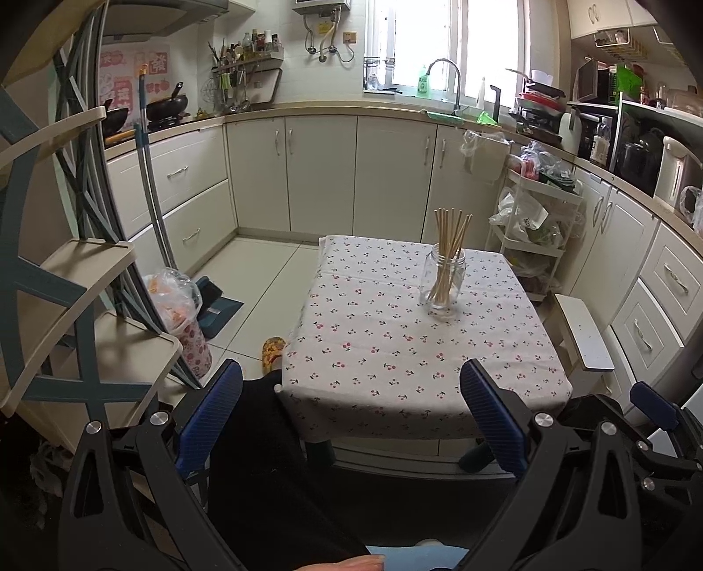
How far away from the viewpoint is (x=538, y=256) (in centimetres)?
111.3

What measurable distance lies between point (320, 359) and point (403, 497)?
0.51 meters

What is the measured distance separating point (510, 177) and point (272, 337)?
3.934 ft

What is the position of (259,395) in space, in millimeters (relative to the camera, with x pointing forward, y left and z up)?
(359, 132, -161)

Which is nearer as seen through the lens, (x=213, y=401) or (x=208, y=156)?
(x=213, y=401)

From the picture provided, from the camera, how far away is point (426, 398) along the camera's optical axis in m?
0.36

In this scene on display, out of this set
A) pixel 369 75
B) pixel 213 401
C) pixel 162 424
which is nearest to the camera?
pixel 162 424

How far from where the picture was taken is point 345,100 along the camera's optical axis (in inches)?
58.28

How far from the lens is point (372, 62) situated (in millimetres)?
1330

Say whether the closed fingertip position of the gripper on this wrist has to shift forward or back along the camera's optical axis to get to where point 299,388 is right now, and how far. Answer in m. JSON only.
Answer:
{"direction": "forward", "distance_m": 0.239}

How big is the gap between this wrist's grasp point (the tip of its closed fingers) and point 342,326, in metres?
0.36

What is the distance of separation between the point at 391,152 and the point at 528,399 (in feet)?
3.81

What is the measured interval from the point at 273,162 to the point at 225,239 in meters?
0.55

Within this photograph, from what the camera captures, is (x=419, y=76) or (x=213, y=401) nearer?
(x=213, y=401)

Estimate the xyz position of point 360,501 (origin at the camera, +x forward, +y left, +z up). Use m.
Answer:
(0.551, -0.028, -0.573)

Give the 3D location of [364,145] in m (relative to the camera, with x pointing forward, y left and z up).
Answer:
(1.169, -0.073, 0.671)

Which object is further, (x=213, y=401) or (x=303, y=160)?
(x=303, y=160)

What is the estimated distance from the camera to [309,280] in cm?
131.1

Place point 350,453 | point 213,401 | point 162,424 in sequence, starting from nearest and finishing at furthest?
point 162,424 → point 213,401 → point 350,453

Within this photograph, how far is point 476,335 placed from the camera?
18.71 inches

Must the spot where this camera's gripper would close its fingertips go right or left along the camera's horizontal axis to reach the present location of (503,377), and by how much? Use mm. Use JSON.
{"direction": "right", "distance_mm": 262}

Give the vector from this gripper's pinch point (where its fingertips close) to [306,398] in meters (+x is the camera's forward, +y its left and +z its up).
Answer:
(0.235, 0.062, -0.127)

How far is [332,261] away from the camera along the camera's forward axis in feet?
2.15

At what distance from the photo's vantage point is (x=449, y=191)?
119.8 cm

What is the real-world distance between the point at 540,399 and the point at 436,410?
0.19 meters

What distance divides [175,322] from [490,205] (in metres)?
1.39

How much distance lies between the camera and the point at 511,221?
976 mm
